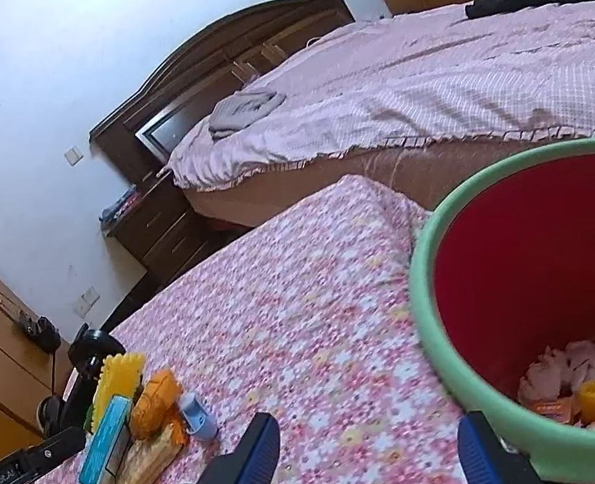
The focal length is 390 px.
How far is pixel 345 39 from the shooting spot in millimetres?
2183

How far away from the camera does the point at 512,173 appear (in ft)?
0.867

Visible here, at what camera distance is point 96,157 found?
1.999m

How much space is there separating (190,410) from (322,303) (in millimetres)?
137

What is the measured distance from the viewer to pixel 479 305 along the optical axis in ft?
0.918

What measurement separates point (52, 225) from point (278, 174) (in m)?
1.543

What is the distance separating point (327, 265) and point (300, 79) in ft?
5.707

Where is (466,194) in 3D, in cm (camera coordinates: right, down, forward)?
(12.1, -3.8, 26.2)

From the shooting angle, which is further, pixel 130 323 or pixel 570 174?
pixel 130 323

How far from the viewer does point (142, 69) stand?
2.070 metres

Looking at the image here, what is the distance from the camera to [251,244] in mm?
464

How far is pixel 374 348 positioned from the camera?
228 mm

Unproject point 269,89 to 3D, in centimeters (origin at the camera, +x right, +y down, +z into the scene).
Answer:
(-16.8, -78.7, 188.9)

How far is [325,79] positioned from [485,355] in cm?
150.3

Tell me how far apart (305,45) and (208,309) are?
2.549 metres

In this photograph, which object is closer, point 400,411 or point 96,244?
point 400,411

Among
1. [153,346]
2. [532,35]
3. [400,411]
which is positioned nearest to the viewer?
[400,411]

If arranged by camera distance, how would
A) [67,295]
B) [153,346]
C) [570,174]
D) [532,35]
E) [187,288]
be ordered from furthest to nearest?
[67,295], [532,35], [187,288], [153,346], [570,174]

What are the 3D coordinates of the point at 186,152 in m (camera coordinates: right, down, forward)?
(-0.571, -0.465, 1.884)

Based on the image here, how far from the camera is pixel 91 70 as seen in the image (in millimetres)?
1905

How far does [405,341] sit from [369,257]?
0.101 m

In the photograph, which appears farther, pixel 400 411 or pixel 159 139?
pixel 159 139

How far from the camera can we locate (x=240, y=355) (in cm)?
31.0
